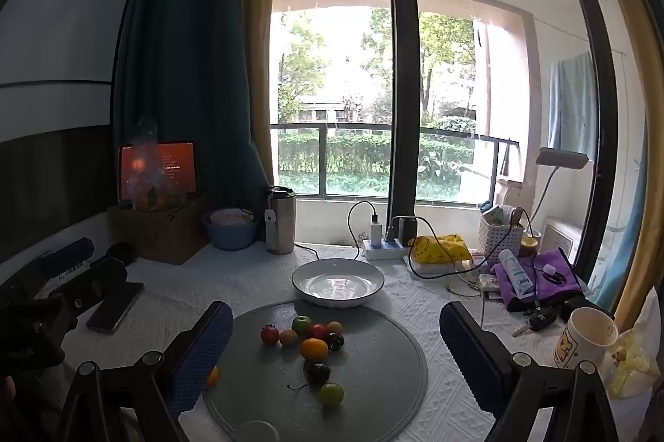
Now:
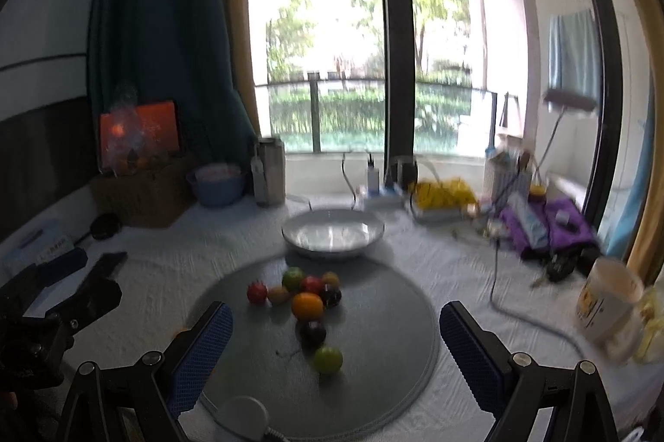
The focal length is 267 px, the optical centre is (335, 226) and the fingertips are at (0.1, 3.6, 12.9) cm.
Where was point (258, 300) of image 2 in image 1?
[270, 341]
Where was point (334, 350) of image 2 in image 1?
[337, 386]
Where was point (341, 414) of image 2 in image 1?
[340, 438]
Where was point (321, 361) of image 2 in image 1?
[325, 395]
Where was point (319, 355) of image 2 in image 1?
[323, 390]
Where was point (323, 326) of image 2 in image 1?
[328, 366]
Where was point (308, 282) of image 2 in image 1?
[315, 328]
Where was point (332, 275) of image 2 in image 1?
[336, 323]
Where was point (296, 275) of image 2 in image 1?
[304, 321]
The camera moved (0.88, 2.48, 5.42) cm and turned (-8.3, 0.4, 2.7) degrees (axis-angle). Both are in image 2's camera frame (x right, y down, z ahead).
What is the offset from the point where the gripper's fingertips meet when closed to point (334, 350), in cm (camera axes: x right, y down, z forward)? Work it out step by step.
Same point in image 1: (337, 386)
Lens distortion: too large to triangulate
Depth ~ 23.8 cm
Right of the camera ~ -0.1 cm
Down from the camera ~ 11.9 cm
From the fingertips = (right, down, depth) - fingertips = (-0.1, 11.9, 23.8) - (0.1, 3.6, 12.9) = (-0.2, 8.3, 10.9) cm
Between the fingers? no
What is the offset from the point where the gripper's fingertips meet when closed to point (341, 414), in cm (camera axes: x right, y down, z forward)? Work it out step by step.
Same point in image 1: (340, 438)
Lens distortion: too large to triangulate
Depth ~ 19.7 cm
Right of the camera ~ 0.6 cm
Down from the camera ~ 16.9 cm
From the fingertips = (right, down, depth) - fingertips = (0.6, 16.9, 19.7) - (0.1, 3.6, 12.9) = (0.5, 13.3, 6.8) cm
Between the fingers? no
